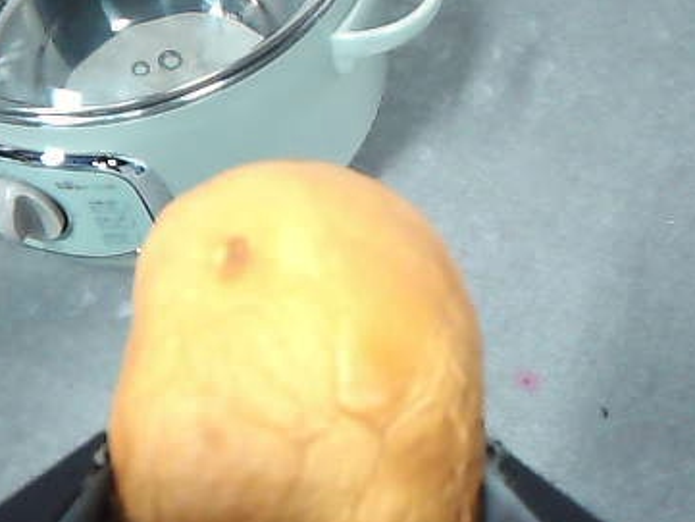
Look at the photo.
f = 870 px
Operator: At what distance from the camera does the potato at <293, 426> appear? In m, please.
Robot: about 0.095 m
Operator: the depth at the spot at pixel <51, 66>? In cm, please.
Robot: about 47.9 cm
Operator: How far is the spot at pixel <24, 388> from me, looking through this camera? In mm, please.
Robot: about 425 mm
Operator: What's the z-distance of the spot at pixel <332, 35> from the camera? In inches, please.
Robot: about 14.5 in
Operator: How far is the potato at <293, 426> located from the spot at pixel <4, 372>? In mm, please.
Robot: about 376 mm
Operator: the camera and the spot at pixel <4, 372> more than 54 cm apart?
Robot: no
